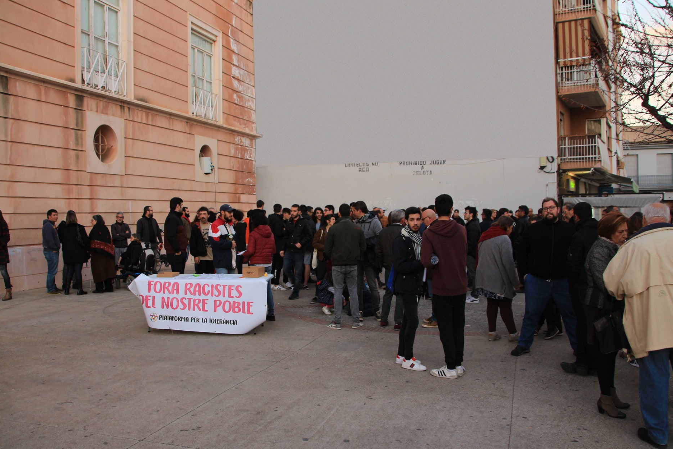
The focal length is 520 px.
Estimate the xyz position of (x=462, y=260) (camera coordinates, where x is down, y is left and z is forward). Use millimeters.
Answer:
(392, -1361, 5583)

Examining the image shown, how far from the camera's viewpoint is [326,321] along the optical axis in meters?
8.69

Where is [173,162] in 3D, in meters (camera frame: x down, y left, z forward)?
(-2.00, 5.24, 16.72)

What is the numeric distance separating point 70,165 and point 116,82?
302 centimetres

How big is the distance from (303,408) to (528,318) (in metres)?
3.19

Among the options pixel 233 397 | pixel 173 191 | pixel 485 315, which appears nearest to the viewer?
pixel 233 397

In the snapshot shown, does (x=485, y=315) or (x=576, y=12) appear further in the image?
(x=576, y=12)

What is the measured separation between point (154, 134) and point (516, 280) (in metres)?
12.4

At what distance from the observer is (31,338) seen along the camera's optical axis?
7.33 m

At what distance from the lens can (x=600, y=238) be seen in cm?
503

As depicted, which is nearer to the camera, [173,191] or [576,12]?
[173,191]

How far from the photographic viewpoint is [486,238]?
290 inches

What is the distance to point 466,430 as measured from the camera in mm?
4197

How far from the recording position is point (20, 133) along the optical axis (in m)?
11.7

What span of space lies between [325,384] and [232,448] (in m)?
1.62

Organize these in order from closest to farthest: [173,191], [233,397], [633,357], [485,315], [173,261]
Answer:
[233,397]
[633,357]
[485,315]
[173,261]
[173,191]

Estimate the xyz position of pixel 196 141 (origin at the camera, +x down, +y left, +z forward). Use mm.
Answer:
(-2837, 4790, 17784)

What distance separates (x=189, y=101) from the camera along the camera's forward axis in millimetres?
17481

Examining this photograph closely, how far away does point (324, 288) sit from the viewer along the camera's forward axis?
9626 mm

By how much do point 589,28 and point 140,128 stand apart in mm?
19815

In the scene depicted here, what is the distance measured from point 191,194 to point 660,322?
1572 centimetres

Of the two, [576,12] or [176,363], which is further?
[576,12]

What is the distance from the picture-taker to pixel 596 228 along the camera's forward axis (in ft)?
19.5
